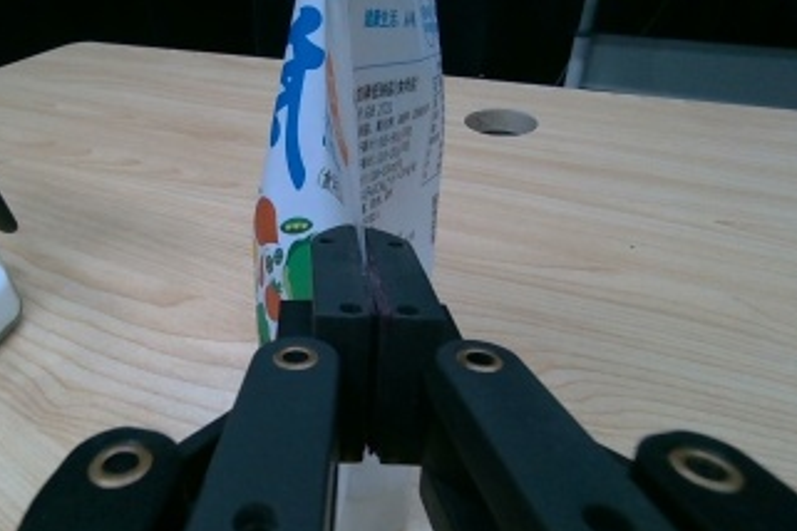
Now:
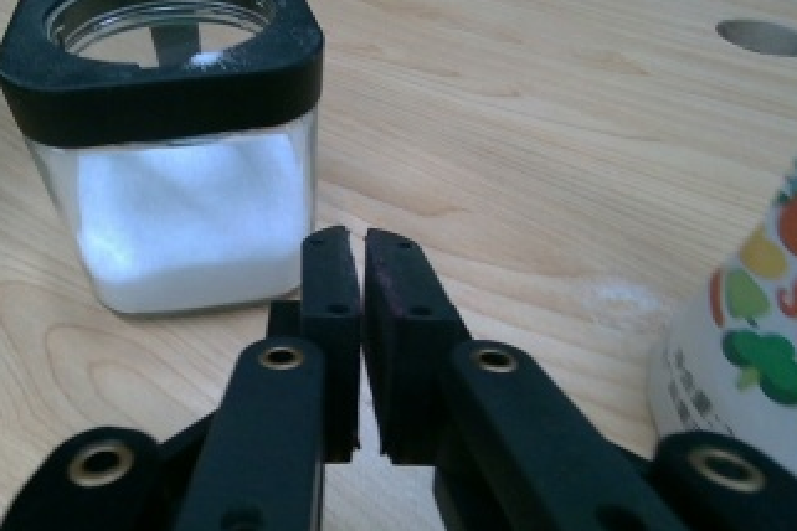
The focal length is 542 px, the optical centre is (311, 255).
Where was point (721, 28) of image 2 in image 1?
[472, 119]
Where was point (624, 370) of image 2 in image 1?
hidden
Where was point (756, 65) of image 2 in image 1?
[486, 146]
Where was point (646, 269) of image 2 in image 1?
hidden
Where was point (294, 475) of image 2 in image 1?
on the gripper
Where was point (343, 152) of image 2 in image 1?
[117, 262]
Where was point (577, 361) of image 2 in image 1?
hidden
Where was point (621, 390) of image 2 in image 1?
hidden
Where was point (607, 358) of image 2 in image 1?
hidden
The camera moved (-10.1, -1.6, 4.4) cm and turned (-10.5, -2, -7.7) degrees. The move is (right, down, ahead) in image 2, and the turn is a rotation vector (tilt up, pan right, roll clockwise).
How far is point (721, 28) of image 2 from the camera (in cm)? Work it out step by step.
Same point in image 1: (472, 119)
Lens distortion: small
Without the rotation = (472, 119) rotated by (10.5, 2, 7.7) degrees = (529, 32)
Shift in x = 529 - 721 = -192 px
Pixels from centre = 529 - 311 = 218 px
Depth = (focal length × move right - pixels from centre × move ahead) / shift = (542 × (-10.1) - 218 × 4.4) / (-192) = (-5474.2 - 959.2) / (-192) = -6433.4 / (-192) = 33.5 cm
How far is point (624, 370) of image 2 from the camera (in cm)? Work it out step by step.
Same point in image 1: hidden, so can't triangulate
Depth ≈ 15.8 cm
